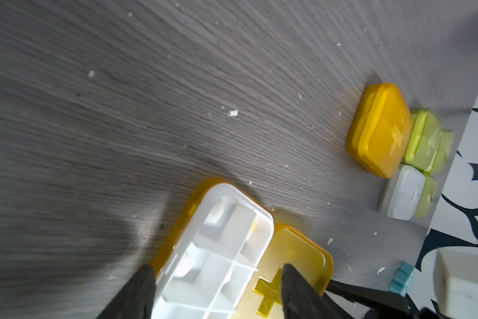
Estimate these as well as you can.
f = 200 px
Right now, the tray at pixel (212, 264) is 21 millimeters from the gripper tips.
